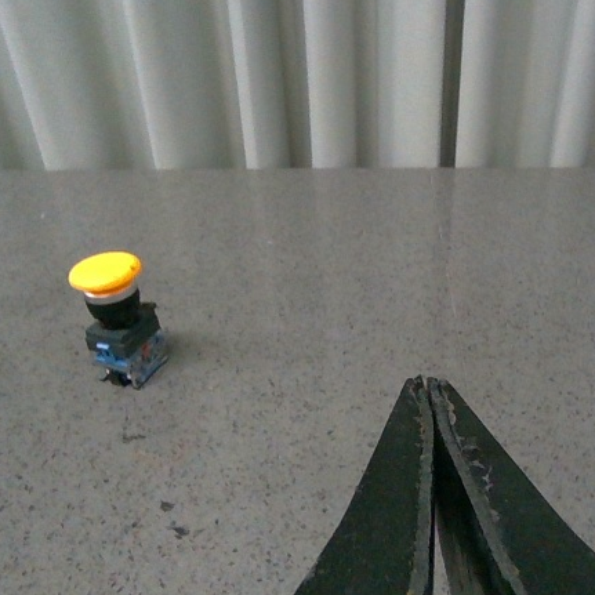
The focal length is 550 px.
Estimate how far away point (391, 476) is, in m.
0.072
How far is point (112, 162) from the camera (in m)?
0.735
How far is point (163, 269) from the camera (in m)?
0.472
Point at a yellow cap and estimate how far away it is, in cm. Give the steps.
Pixel: (108, 272)
Opposite edges: (69, 273), (138, 273)
Span in pixels = 138 - 69 = 69 px
Actual span ≈ 3.8 cm
Depth = focal length * actual span / span in pixels = 550 * 3.8 / 69 = 30.3 cm
